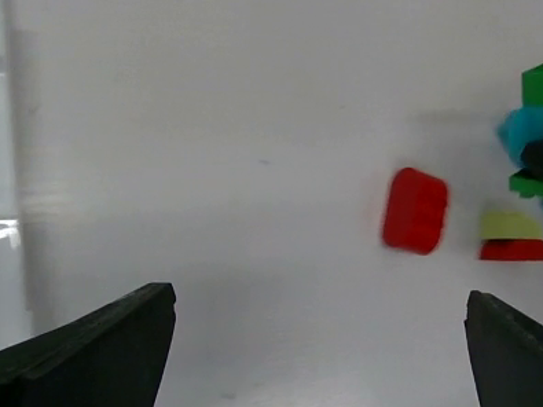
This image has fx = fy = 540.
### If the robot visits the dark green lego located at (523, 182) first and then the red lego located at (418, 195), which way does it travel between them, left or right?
left

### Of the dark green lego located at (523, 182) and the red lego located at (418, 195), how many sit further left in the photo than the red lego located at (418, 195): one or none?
none

